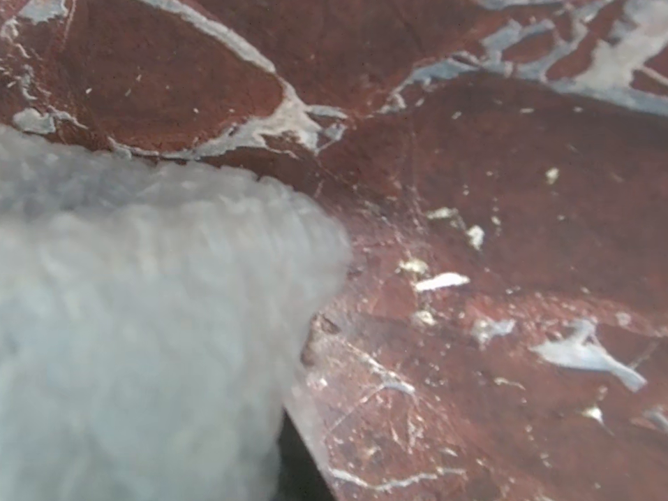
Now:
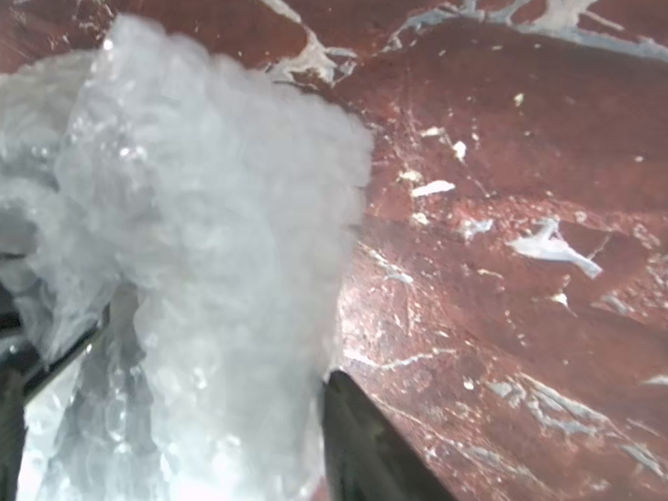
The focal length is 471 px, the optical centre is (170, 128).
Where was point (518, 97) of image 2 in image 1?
[552, 173]
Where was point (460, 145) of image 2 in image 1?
[476, 230]
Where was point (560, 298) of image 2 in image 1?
[594, 413]
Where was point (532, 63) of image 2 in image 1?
[570, 131]
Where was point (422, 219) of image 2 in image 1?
[427, 318]
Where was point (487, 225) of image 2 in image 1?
[507, 327]
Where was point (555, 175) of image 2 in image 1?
[594, 268]
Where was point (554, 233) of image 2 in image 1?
[590, 338]
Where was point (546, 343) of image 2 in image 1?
[574, 464]
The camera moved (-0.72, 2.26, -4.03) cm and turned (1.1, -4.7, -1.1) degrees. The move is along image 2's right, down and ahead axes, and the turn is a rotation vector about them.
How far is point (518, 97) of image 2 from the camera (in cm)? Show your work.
In image 1: (552, 173)
Lens distortion: small
With the camera's turn undone = (552, 173) rotated by (-1.1, 4.7, 1.1) degrees = (621, 194)
Parallax in x = 621 − 518 = 103 px
Pixels from centre = 621 − 170 = 451 px
Depth = (focal length × move right − pixels from centre × move ahead) / parallax = (471 × (-0.72) − 451 × (-4.03)) / 103 = (-339.12 − (-1817.53)) / 103 = 1478.41 / 103 = 14.4 cm
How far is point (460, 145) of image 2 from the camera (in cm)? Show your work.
In image 1: (476, 230)
Lens distortion: small
With the camera's turn undone = (476, 230) rotated by (-1.1, 4.7, 1.1) degrees = (534, 253)
Parallax in y = 253 − 145 = 108 px
Pixels from centre = 253 − 128 = 125 px
Depth = (focal length × move down − pixels from centre × move ahead) / parallax = (471 × 2.26 − 125 × (-4.03)) / 108 = (1064.46 − (-503.75)) / 108 = 1568.21 / 108 = 14.5 cm
